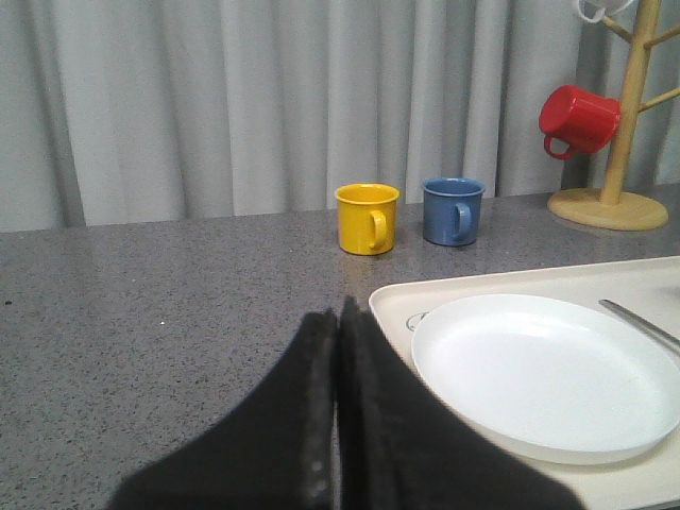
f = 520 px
Q: Which is the more distant of the surface at [80, 420] and the surface at [274, 128]?
A: surface at [274, 128]
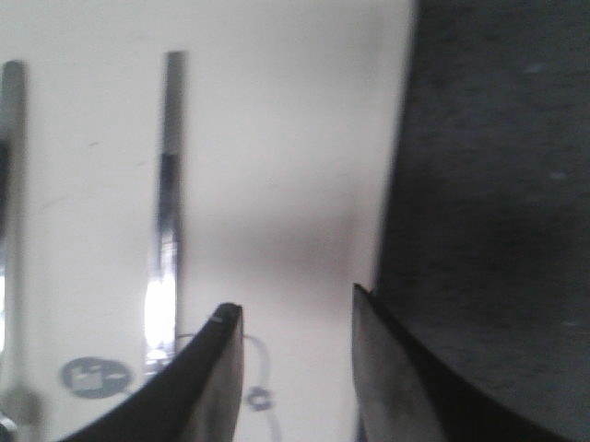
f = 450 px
Q: Which is the more distant of the surface at [218, 387] and the surface at [316, 366]?
A: surface at [316, 366]
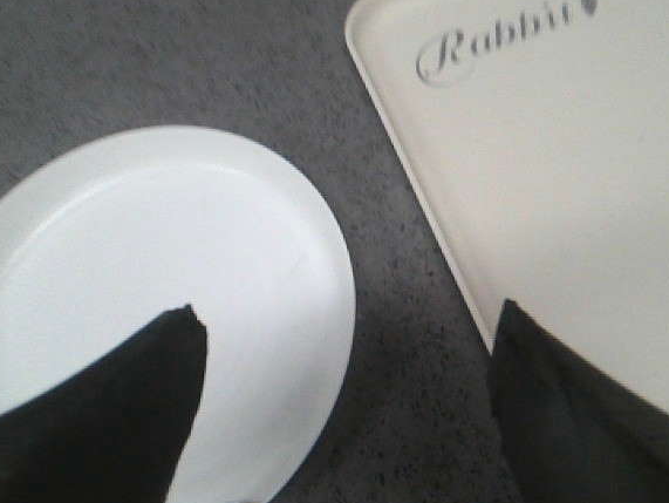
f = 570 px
Q: Which is the more distant of the surface at [48, 258] and the surface at [531, 446]?
A: surface at [48, 258]
